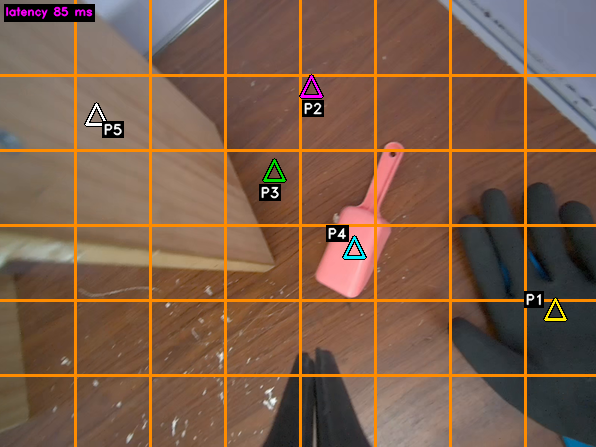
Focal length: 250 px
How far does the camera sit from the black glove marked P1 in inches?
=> 7.6 in.
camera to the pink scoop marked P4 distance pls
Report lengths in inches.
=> 9.7 in.
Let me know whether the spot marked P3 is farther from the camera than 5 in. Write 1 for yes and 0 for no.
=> 1
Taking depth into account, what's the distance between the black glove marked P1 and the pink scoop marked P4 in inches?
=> 6.2 in.
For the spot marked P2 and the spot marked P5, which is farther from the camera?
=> The spot marked P2.
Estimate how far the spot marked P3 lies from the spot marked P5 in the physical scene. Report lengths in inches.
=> 7.6 in.
